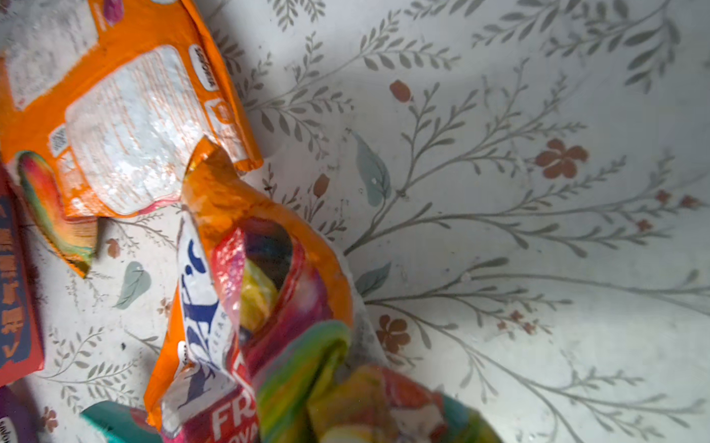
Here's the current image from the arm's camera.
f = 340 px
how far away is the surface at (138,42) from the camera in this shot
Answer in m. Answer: 0.15 meters
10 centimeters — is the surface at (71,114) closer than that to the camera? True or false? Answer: False
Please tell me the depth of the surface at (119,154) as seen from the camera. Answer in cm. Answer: 15 centimeters
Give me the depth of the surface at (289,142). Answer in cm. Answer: 16 centimeters
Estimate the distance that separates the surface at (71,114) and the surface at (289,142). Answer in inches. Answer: 4 inches
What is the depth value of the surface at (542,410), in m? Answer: 0.14 meters
